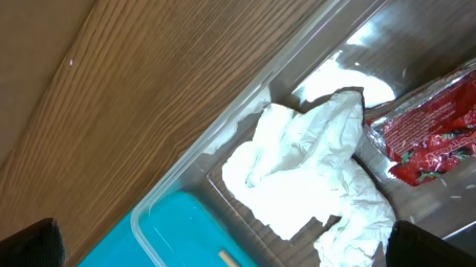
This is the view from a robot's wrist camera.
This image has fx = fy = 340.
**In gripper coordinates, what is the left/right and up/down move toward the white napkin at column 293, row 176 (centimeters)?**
right 5, then down 8

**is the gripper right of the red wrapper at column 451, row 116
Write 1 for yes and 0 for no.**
0

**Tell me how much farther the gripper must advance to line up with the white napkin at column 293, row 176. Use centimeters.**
15

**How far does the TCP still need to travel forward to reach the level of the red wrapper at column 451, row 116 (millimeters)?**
118

